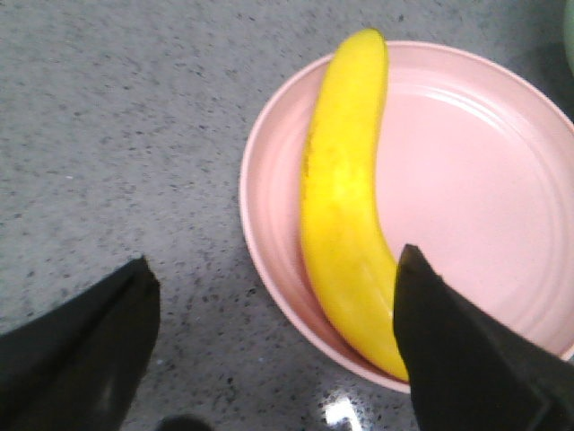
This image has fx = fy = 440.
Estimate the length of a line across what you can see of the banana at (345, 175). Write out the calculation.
Physical size ≈ 16.1 cm
Endpoints: (338, 49), (357, 351)
Size in the image = √((357 - 338)² + (351 - 49)²) = 303 px
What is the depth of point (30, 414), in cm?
6.6
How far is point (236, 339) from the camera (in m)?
0.218
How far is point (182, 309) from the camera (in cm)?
22.2
